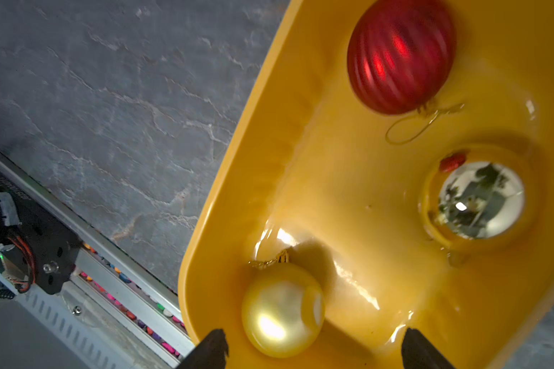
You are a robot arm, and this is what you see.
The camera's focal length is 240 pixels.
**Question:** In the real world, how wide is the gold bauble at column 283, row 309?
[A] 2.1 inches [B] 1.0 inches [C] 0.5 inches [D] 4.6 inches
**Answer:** A

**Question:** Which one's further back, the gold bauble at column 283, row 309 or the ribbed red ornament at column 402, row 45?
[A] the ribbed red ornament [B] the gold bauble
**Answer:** B

